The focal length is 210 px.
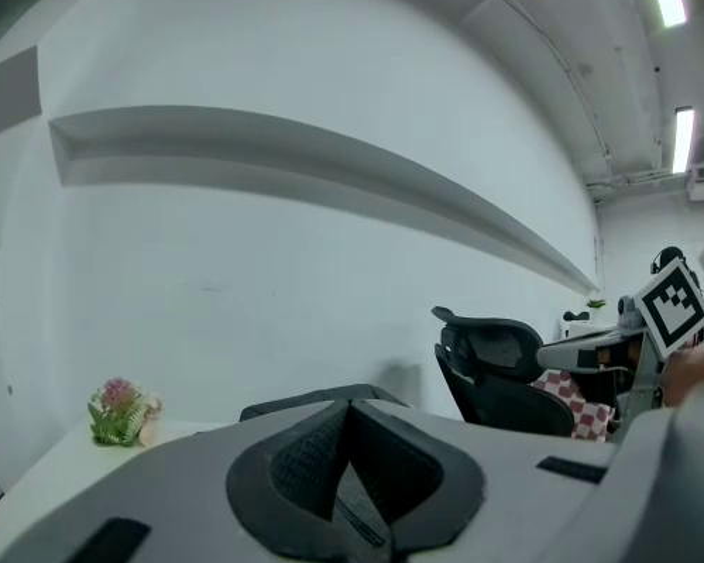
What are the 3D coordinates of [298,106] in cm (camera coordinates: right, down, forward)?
(-13.3, -45.1, 45.7)

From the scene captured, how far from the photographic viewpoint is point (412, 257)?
78.3cm

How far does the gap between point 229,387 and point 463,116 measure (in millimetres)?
1347

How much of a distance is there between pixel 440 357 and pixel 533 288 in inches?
47.38

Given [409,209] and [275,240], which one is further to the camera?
[409,209]

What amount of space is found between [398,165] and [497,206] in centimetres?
50.7

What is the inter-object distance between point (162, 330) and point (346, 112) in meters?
0.775

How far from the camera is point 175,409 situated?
43.7 cm

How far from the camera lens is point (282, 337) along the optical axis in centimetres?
58.2

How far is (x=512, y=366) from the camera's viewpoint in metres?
0.375

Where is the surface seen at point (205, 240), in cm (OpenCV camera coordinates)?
(-39.2, -11.5, 50.2)

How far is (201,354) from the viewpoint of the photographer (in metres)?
0.485

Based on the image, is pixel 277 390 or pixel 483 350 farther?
pixel 277 390

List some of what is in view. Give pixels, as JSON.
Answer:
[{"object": "backpack", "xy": [282, 405]}]

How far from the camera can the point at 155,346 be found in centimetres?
43.3

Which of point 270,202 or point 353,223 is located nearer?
point 270,202

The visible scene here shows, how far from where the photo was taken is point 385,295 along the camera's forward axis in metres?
0.728

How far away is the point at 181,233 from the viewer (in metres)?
0.475
